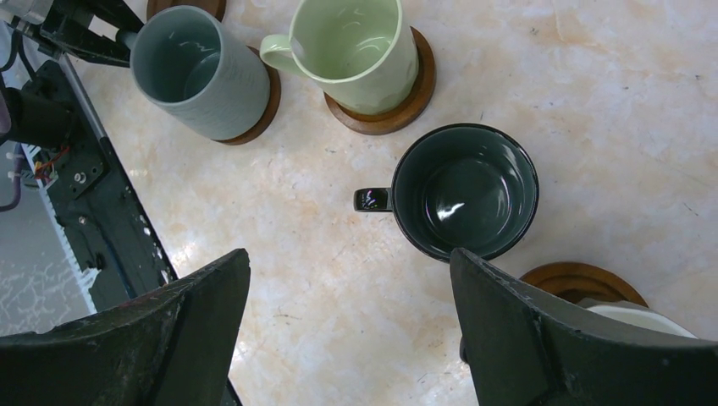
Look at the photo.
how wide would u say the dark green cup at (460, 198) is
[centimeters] ~9.0 cm.
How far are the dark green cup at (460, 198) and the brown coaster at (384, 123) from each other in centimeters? ~9.8 cm.
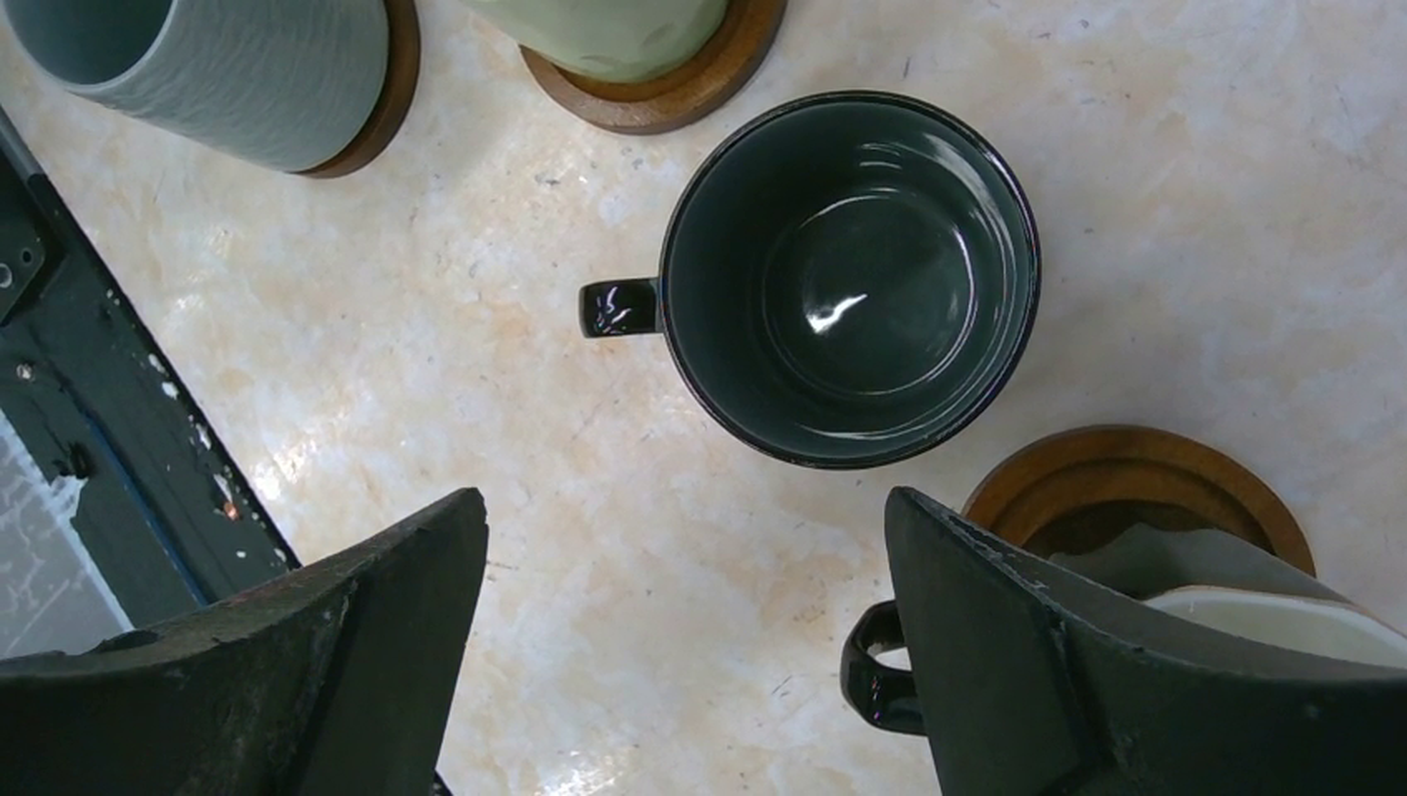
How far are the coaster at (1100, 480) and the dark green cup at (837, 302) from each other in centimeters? ~10.5 cm.
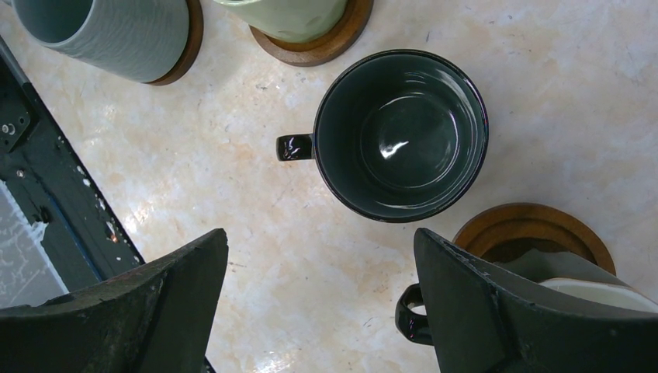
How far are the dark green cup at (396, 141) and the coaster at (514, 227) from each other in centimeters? ~10.5 cm.
